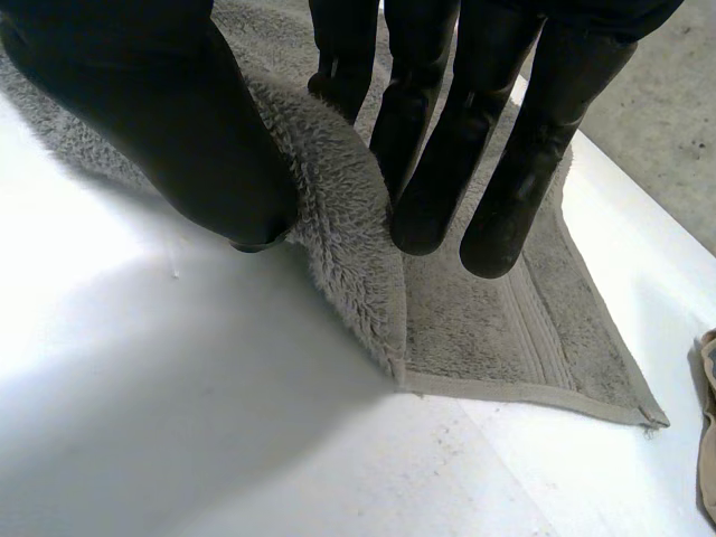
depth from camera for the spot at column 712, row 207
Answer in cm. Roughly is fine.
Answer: 54 centimetres
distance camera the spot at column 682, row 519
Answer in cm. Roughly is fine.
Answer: 20 centimetres
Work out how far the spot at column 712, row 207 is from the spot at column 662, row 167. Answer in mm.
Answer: 74 millimetres
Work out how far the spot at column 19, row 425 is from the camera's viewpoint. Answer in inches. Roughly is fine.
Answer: 4 inches
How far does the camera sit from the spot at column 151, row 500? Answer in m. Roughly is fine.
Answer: 0.11 metres
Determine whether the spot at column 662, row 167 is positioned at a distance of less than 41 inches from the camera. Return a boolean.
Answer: true
